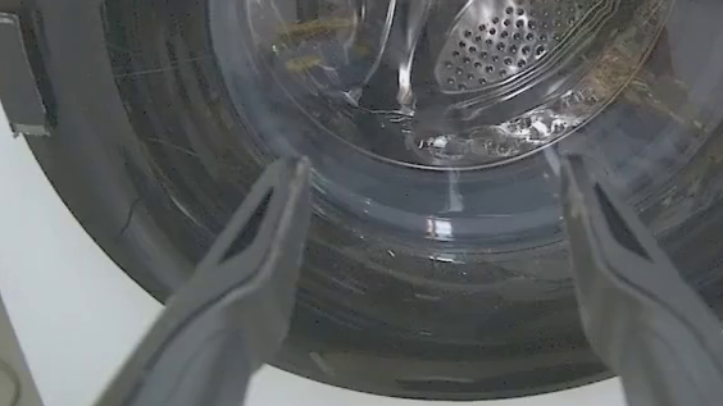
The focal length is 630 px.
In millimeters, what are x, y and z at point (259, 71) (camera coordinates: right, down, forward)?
(-60, -77, 372)

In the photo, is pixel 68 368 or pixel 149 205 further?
pixel 68 368

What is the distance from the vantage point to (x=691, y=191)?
14.43 inches

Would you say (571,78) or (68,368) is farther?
(68,368)

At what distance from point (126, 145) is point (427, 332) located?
0.691 feet

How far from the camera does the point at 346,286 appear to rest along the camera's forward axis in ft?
1.32

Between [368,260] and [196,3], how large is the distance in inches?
7.18

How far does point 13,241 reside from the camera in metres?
0.41

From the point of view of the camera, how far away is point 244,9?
1.145ft

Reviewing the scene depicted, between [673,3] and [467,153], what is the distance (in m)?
0.16

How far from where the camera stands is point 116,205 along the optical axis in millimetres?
360

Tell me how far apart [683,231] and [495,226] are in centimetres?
12.0

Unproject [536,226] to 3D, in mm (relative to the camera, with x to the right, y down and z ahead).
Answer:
(116, 16, 415)

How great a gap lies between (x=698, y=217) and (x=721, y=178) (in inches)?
1.11

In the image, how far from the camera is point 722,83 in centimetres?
35.0

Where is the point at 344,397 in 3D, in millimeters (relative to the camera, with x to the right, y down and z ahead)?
(-13, 145, 493)

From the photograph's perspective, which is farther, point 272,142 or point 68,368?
point 68,368

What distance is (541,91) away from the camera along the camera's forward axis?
0.40m

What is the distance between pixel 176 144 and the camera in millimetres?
354

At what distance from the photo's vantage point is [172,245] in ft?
1.23

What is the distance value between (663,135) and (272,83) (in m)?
0.25
